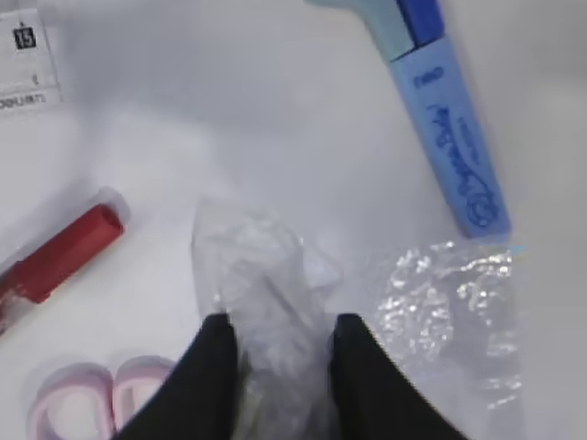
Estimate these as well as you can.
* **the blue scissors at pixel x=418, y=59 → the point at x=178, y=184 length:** 7.9 centimeters
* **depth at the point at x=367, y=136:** 18.9 centimeters
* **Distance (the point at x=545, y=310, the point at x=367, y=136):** 8.5 centimeters
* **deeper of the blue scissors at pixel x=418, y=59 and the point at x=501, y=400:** the point at x=501, y=400
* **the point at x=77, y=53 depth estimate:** 17.5 centimeters
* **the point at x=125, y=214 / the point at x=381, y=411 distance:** 12.6 centimeters
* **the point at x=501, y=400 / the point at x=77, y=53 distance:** 17.7 centimeters
